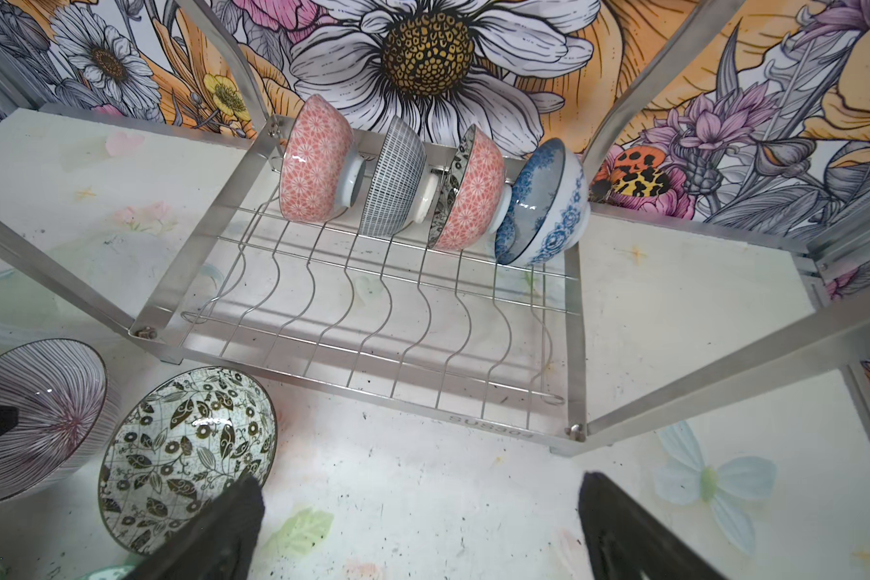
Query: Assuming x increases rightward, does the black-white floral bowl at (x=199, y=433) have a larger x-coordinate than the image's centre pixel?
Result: no
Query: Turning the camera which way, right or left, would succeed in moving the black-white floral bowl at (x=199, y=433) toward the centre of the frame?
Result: left
